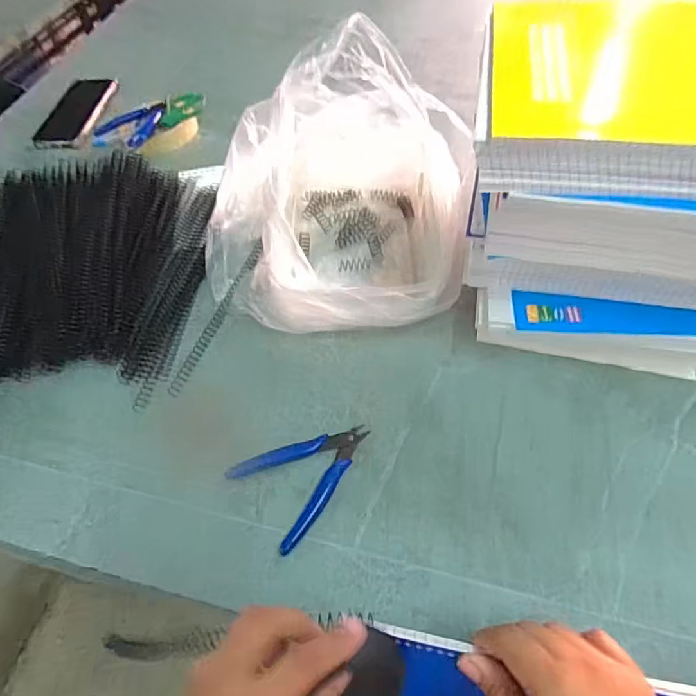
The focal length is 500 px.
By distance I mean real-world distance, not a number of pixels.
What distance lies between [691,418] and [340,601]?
33.1cm

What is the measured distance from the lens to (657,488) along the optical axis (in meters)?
0.40

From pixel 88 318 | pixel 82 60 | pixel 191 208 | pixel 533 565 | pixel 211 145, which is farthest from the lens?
pixel 82 60

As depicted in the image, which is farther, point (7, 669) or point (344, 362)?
point (7, 669)

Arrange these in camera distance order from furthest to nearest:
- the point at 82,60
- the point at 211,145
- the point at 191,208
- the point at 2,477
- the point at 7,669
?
the point at 7,669, the point at 82,60, the point at 211,145, the point at 191,208, the point at 2,477

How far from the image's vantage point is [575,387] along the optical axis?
0.45 m

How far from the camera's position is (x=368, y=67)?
1.809 feet

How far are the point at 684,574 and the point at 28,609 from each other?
139.7 cm

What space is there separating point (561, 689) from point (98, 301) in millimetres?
501

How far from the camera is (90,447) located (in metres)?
0.45

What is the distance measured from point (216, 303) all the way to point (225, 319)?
0.080 ft

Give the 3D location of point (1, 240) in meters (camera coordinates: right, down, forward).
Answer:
(-0.378, -0.117, 0.545)

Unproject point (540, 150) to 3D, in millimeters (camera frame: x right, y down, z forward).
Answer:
(141, -144, 378)

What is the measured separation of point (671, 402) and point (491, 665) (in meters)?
0.29

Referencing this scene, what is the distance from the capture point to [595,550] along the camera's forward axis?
14.87 inches

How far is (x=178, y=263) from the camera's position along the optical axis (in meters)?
0.57

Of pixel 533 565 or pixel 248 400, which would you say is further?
pixel 248 400

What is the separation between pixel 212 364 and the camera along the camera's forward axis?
19.61 inches

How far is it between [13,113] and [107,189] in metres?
0.41

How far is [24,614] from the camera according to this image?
1186mm

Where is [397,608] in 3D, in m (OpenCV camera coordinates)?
(0.036, 0.191, 0.363)

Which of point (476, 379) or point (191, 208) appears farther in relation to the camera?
point (191, 208)

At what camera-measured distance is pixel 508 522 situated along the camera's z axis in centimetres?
39.3
